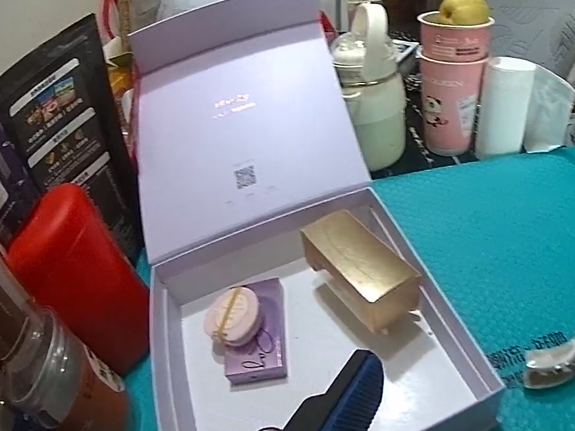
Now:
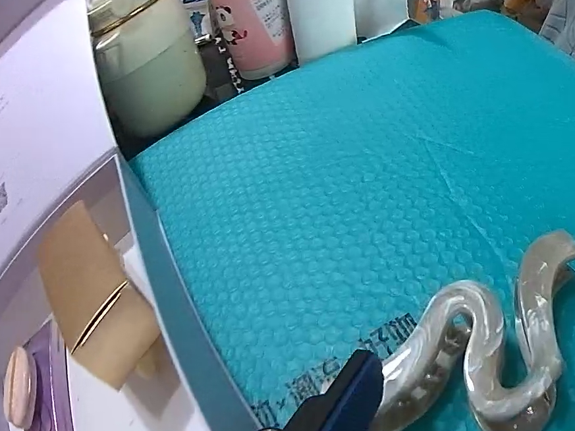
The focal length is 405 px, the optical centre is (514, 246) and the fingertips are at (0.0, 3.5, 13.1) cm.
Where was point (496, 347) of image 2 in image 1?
out of view
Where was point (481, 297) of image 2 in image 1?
out of view
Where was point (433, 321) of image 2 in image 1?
out of view
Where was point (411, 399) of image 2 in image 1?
[561, 371]
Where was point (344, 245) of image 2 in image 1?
[523, 287]
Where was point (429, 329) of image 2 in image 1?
out of view
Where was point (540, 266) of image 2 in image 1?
out of view
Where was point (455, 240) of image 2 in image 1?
out of view
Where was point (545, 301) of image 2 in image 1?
out of view
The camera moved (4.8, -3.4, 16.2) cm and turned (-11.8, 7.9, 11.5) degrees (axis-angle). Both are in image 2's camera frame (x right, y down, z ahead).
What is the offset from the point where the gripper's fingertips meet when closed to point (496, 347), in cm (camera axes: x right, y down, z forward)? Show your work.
In image 1: out of view, so can't triangulate
Depth by eye ≈ 14.0 cm
Right of the camera = (x - centre x) · depth / focal length = (496 - 514) · 14.0 / 405 = -0.6 cm
Down from the camera = (y - centre y) · depth / focal length = (347 - 246) · 14.0 / 405 = 3.5 cm
From the fingertips = (right, down, depth) - fingertips = (-0.6, 3.5, 14.0) - (0.0, 3.5, 13.1) = (-0.6, 0.0, 0.9) cm
Between the fingers? maybe
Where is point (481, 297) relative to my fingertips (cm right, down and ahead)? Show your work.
In image 1: out of view, so can't triangulate
Depth by eye ≈ 15.1 cm
Right of the camera = (x - centre x) · depth / focal length = (481 - 514) · 15.1 / 405 = -1.2 cm
Down from the camera = (y - centre y) · depth / focal length = (297 - 246) · 15.1 / 405 = 1.9 cm
From the fingertips = (right, down, depth) - fingertips = (-1.2, 1.9, 15.1) - (0.0, 3.5, 13.1) = (-1.2, -1.6, 2.0) cm
Between the fingers? no
